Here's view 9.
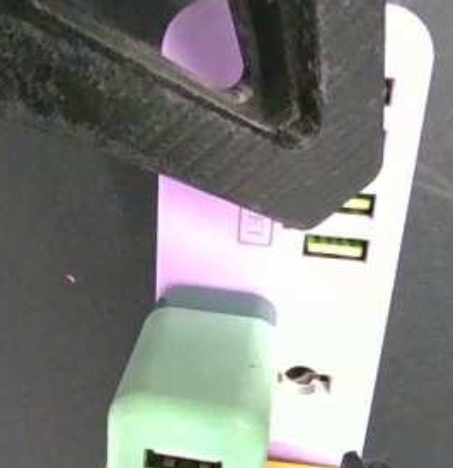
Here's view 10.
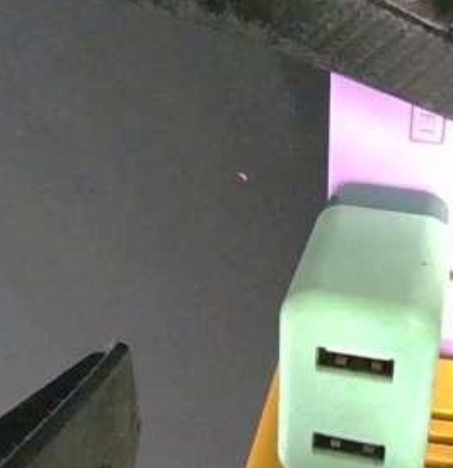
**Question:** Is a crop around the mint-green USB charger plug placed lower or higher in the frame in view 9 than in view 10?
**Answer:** lower

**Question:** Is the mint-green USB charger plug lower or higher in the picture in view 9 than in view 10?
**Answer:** lower

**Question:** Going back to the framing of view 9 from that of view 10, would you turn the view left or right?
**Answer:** right

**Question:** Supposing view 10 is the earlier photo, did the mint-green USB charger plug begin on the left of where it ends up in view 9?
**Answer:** no

